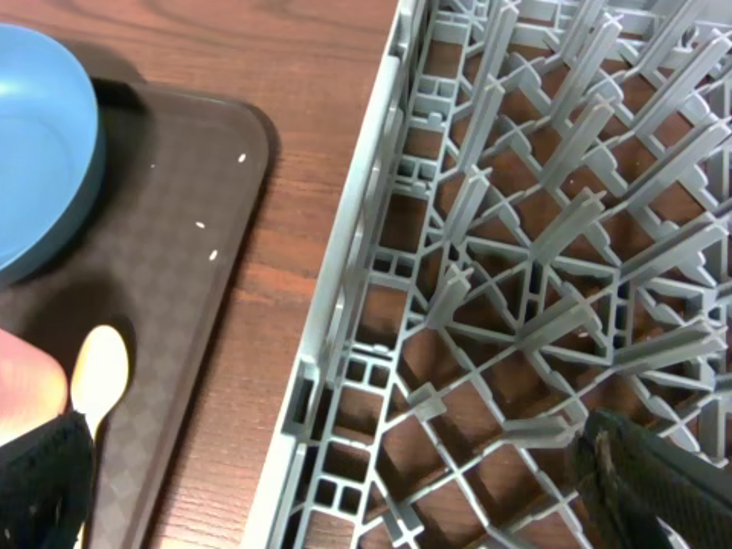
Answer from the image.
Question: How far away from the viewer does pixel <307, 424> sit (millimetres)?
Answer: Around 217 mm.

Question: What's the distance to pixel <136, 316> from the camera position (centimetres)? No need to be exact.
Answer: Depth: 30 cm.

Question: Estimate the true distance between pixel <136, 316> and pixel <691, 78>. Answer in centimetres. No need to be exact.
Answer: I'd say 35 cm.

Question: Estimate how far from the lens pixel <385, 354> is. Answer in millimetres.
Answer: 284 mm from the camera.

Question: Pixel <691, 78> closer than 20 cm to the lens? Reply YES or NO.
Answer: NO

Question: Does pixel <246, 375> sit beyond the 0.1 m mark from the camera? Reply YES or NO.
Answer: YES

